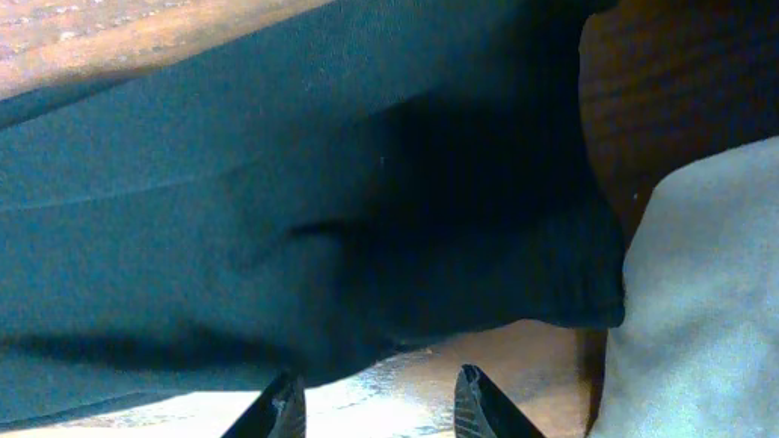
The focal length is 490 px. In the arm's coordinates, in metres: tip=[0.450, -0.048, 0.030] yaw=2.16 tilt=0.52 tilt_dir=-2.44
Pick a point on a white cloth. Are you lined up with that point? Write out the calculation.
White cloth: at (743, 305)
Going straight down, the gripper lands at: (385, 367)
Offset right in the picture ≈ 0.066 m
Offset up in the picture ≈ 0.021 m
Picture right, in the arm's axes = (cos(yaw), sin(yaw)) = (cos(2.16), sin(2.16)) = (-0.556, 0.831)
Picture up, in the arm's axes = (-sin(yaw), cos(yaw)) = (-0.831, -0.556)
Move = offset right · picture right + offset up · picture up = 0.066 · (-0.556, 0.831) + 0.021 · (-0.831, -0.556) = (-0.054, 0.043) m
Target = tip + move = (0.450, -0.048) + (-0.054, 0.043) = (0.396, -0.005) m
Distance to move = √((-0.054)² + 0.043²) = 0.069 m
Lined up (within 0.02 m)? 0.069 ≥ 0.02, so no
